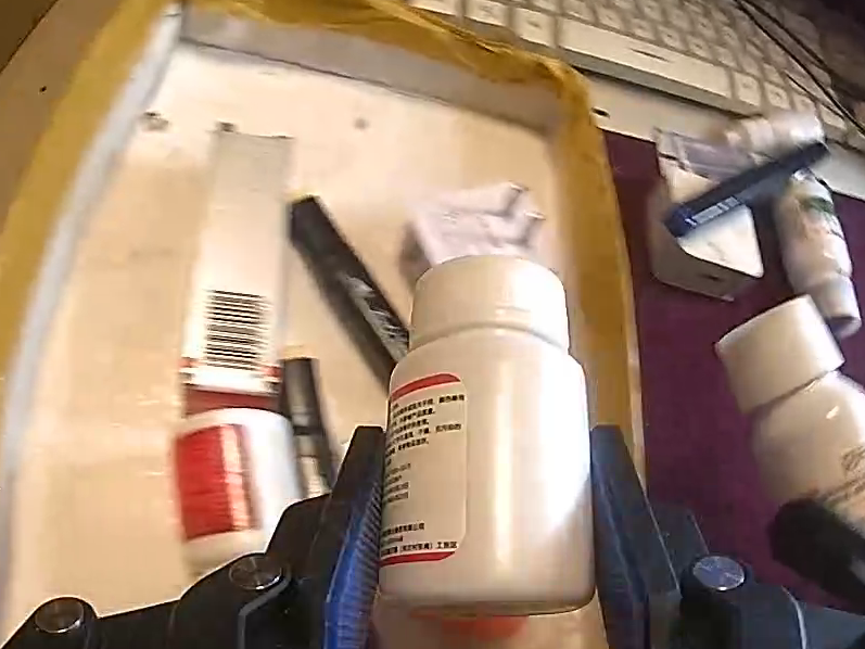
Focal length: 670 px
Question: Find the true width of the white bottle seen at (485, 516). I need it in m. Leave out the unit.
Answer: 0.032

